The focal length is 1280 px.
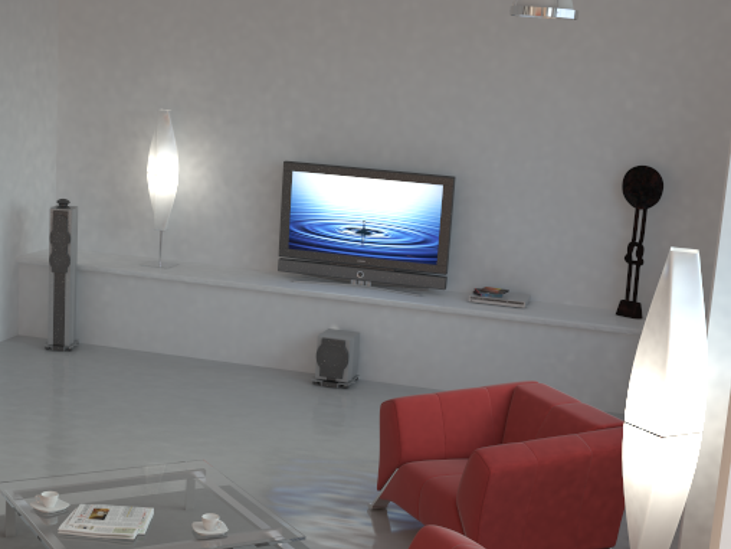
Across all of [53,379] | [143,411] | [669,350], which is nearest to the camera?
[669,350]

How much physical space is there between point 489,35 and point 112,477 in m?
4.91

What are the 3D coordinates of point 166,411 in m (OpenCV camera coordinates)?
(-1.34, 0.92, 8.57)

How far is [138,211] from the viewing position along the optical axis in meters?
10.7

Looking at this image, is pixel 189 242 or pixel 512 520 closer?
pixel 512 520

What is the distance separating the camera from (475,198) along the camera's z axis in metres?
9.93

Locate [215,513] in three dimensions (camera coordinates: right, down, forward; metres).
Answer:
(-0.71, 1.12, 5.96)

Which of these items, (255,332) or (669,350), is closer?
(669,350)

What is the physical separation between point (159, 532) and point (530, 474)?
1.73 meters

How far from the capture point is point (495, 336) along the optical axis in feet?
31.0

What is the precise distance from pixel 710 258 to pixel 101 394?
15.0ft

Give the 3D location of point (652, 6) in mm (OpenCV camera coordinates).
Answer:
(2096, -1950, 9393)

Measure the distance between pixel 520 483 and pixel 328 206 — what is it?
175 inches

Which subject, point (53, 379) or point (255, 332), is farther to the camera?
point (255, 332)

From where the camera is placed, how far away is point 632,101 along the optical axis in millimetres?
9532

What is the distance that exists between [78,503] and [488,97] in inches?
200

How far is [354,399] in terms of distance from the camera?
30.1ft

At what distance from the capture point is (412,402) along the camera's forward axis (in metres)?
6.71

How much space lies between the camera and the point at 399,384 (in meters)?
9.68

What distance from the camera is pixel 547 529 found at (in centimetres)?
608

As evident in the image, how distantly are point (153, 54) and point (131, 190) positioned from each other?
1.13 meters

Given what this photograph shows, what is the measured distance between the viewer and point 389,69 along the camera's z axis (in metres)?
9.95

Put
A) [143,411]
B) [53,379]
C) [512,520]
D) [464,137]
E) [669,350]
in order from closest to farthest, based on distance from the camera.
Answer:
1. [669,350]
2. [512,520]
3. [143,411]
4. [53,379]
5. [464,137]
